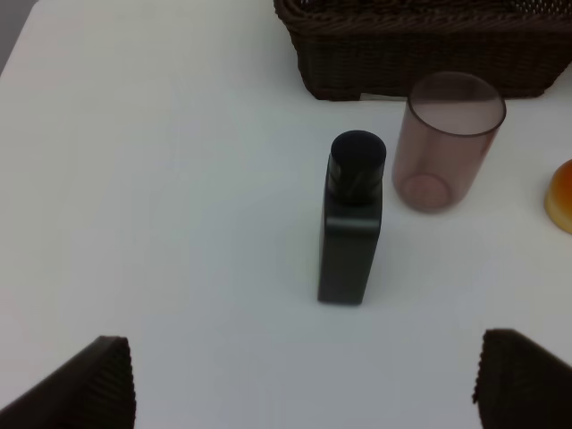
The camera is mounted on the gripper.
[request] If the dark pump bottle at x=351, y=222 and the mauve cup at x=444, y=143 swapped places, would the dark pump bottle at x=351, y=222 end up farther left in the picture? Return JSON.
[reply] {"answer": "no"}
[request] Turn this picture upside down. Is the mauve cup at x=444, y=143 then on the right or left of the dark pump bottle at x=351, y=222? Return JSON.
[reply] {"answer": "left"}
